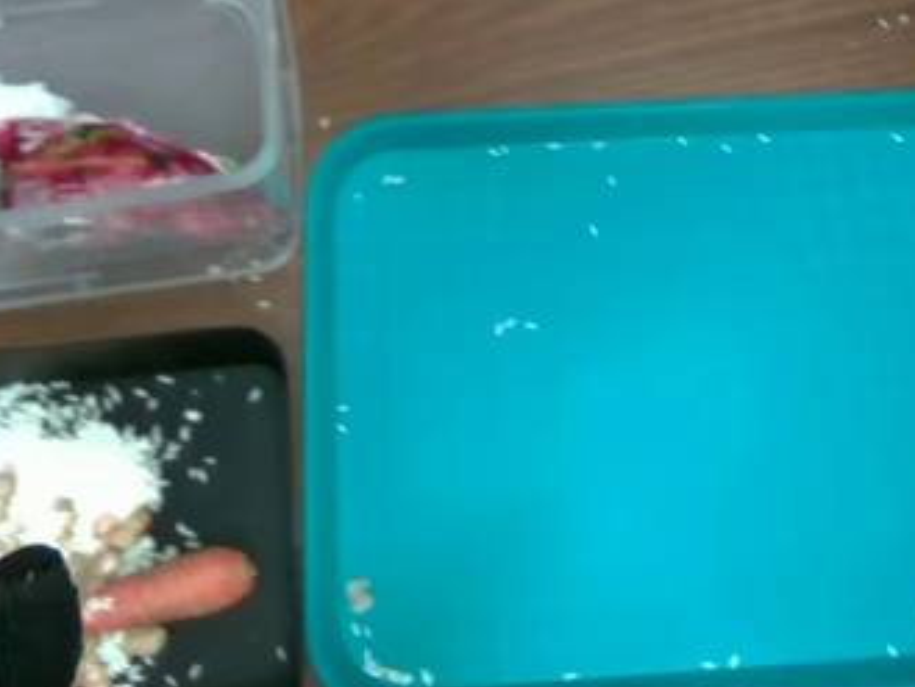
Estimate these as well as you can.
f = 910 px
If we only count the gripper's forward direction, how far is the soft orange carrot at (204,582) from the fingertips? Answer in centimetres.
23.5 centimetres
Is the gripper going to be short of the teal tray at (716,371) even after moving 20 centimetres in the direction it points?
Yes
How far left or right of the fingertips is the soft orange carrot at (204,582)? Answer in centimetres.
14.0 centimetres left
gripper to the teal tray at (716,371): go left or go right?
Right
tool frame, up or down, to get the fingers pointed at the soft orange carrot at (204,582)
Down
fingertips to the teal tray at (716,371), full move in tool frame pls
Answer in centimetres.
10.4 centimetres right; 17.4 centimetres down; 32.4 centimetres forward
